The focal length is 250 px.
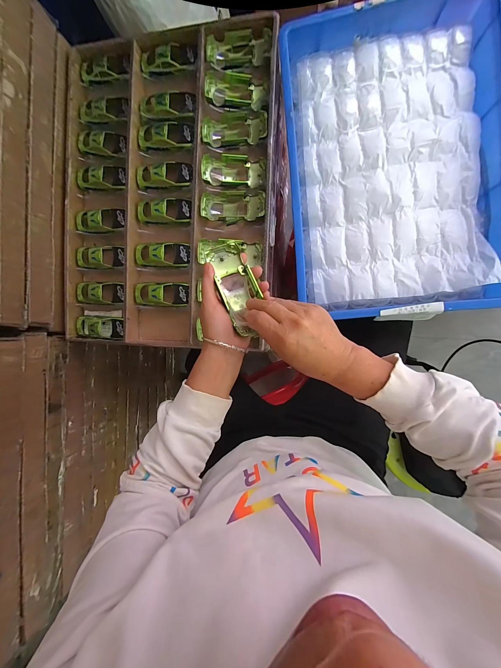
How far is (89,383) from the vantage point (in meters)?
0.67

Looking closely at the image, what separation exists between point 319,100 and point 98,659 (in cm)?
78.3

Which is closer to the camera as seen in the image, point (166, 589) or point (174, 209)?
point (166, 589)

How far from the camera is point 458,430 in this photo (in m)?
0.25

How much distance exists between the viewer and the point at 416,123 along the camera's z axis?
0.46 metres

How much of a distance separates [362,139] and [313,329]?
0.45 m

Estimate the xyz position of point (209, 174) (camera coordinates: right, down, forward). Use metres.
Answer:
(-0.084, -0.328, 0.514)

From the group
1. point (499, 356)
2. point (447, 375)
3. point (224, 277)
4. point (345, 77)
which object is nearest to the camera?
point (447, 375)

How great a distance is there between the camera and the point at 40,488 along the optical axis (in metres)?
0.54

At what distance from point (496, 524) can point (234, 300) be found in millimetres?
353

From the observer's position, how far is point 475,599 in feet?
0.51

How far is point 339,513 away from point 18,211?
703mm

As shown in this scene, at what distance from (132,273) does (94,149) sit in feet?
0.98

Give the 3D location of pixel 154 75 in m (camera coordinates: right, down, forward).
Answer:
(-0.210, -0.567, 0.547)

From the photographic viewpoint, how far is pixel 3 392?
1.511 feet

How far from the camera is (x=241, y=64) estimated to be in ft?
1.69

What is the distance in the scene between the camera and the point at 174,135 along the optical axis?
1.737 feet

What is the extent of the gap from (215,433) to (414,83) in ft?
2.34

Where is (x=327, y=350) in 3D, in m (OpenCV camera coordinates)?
(0.085, 0.019, 0.278)

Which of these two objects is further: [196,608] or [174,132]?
[174,132]

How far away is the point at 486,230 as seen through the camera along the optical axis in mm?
460

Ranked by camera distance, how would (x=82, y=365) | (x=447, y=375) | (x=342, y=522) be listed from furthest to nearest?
(x=82, y=365), (x=447, y=375), (x=342, y=522)

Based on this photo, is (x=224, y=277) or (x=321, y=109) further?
(x=321, y=109)
